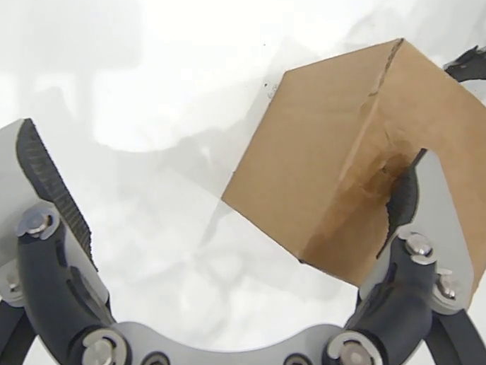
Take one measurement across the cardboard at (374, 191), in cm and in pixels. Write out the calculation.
Real size ≈ 8.2 cm
Endpoints: (332, 274), (438, 67)
Apparent size = √((438 - 332)² + (274 - 67)²) = 233 px
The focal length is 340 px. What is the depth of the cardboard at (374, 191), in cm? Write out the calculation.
Depth = focal length × real size / apparent size = 340 × 8.2 / 233 = 12.0 cm
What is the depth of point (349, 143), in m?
0.114
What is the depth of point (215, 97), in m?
0.177
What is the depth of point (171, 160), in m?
0.172
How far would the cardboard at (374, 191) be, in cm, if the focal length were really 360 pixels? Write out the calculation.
Depth = focal length × real size / apparent size = 360 × 8.2 / 233 = 12.7 cm
